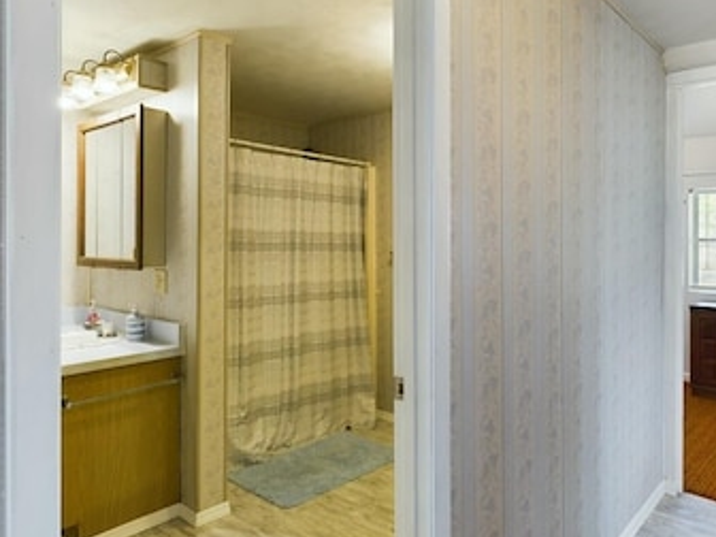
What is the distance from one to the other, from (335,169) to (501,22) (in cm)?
251

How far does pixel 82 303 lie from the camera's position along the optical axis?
3517 mm

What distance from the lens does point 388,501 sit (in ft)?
9.52

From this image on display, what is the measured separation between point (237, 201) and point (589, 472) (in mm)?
2327

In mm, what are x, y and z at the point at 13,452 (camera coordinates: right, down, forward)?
(-409, 219, 702)

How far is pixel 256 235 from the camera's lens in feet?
11.3

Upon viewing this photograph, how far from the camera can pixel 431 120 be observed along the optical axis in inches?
50.3

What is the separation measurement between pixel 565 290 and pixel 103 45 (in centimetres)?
258

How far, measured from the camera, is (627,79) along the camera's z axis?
2.40 meters

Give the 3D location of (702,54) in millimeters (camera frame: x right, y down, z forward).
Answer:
(1765, -1098, 2698)

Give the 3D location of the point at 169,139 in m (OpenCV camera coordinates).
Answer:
(-0.94, -0.66, 2.85)

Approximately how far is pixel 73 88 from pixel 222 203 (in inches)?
41.8

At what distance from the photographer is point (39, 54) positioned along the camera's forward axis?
0.70 metres

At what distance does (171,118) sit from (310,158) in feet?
3.61

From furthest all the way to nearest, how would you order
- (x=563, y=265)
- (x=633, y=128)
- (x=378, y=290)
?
1. (x=378, y=290)
2. (x=633, y=128)
3. (x=563, y=265)

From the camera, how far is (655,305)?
2.72 m

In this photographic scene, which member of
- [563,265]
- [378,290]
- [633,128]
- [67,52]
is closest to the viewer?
[563,265]

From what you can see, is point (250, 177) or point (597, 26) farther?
point (250, 177)

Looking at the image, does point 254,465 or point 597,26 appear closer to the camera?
point 597,26

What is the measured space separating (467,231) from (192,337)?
176 cm

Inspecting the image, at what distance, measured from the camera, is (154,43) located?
112 inches

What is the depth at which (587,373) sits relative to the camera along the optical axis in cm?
203

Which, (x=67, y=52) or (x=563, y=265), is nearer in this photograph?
(x=563, y=265)
